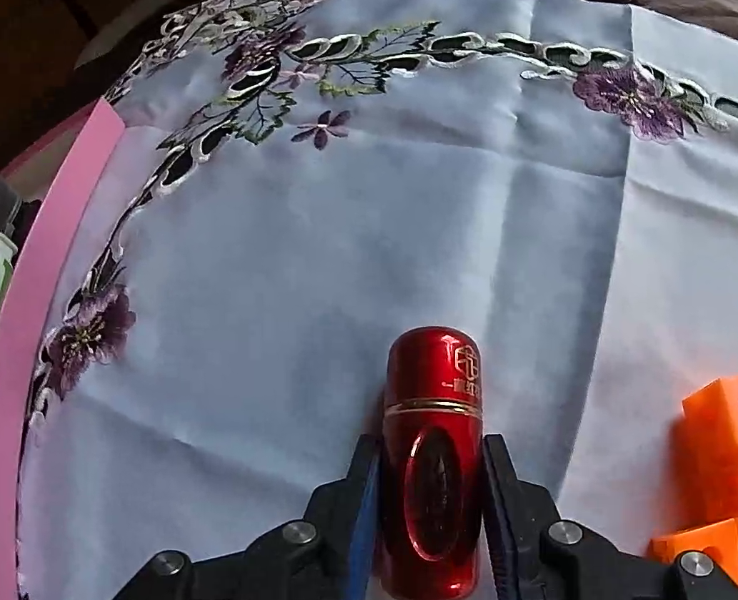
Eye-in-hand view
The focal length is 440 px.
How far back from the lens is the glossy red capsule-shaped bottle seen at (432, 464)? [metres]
0.096 m
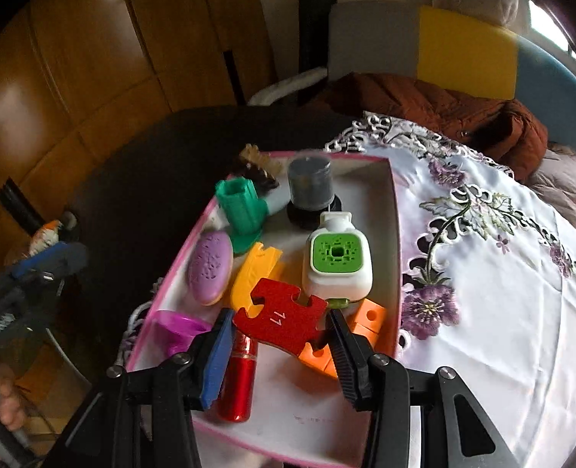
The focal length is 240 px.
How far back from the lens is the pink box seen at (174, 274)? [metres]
0.193 m
